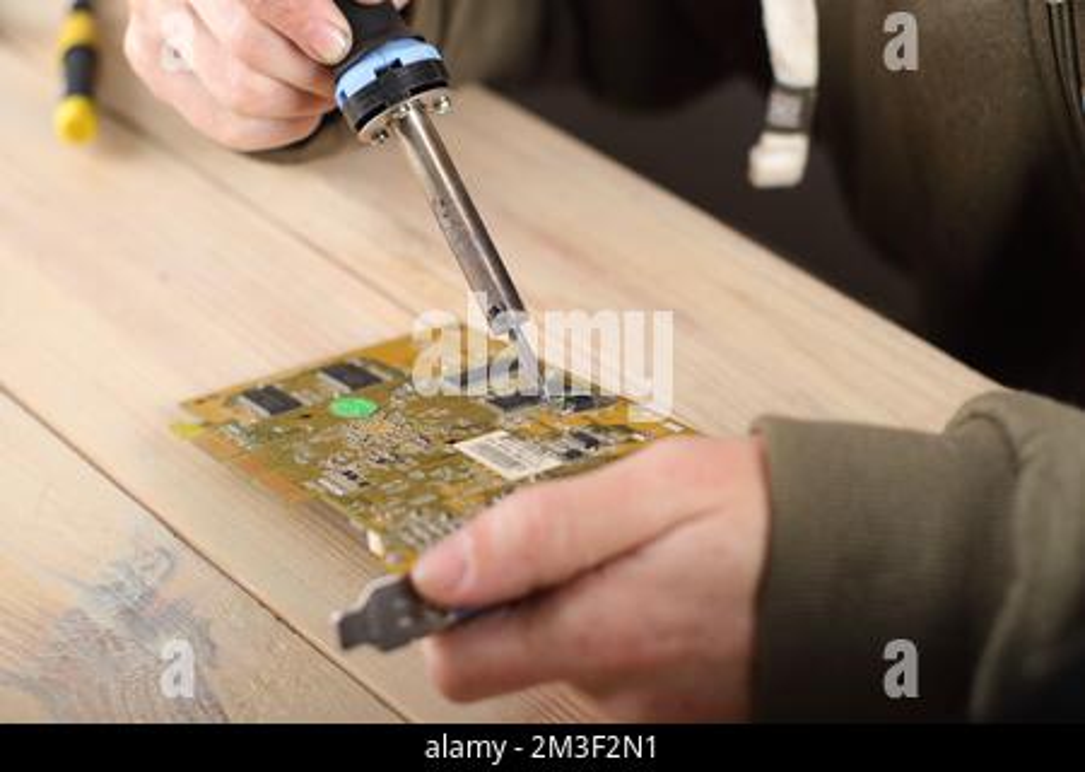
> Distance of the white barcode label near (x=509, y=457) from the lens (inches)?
31.2 inches
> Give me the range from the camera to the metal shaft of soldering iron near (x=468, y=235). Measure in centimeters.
84.7 centimeters
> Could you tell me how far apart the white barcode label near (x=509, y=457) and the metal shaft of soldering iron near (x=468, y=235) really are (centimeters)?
9.2 centimeters
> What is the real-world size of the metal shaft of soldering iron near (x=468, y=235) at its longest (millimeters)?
107 millimeters
